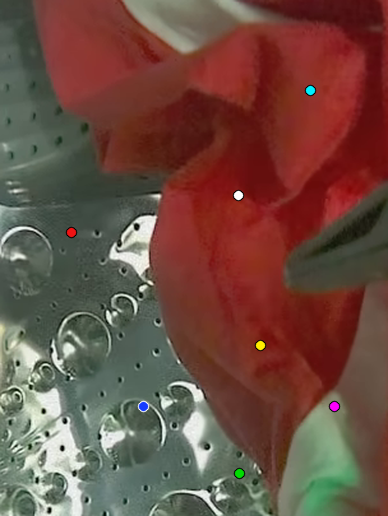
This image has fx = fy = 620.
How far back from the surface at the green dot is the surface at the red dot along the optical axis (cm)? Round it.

I'd say 4 cm.

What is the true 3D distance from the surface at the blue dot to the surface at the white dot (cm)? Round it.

That's roughly 11 cm.

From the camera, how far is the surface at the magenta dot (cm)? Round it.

Its depth is about 13 cm.

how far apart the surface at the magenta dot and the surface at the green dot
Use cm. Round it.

My estimate is 10 cm.

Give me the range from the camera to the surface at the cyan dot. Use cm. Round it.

I'd say 14 cm.

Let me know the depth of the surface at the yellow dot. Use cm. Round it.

The depth is 15 cm.

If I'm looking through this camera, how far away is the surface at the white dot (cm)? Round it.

Roughly 16 cm from the viewpoint.

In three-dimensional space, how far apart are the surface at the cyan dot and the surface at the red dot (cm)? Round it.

The distance is about 14 cm.

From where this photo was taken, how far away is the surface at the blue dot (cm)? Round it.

The depth is 24 cm.

